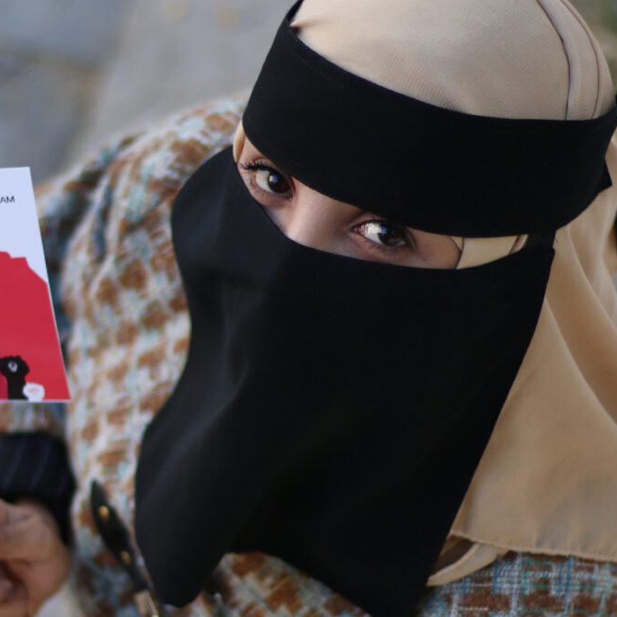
> How far into the scene is the black headband, counting from the camera?
The depth is 65.2 cm.
> What's the range from the camera to the spot at pixel [129, 395]?
I'd estimate 83.8 cm.
> How far does the black headband seen at [423, 150] sit from the beige hijab fabric seen at [579, 349]?
Approximately 16.2 cm.
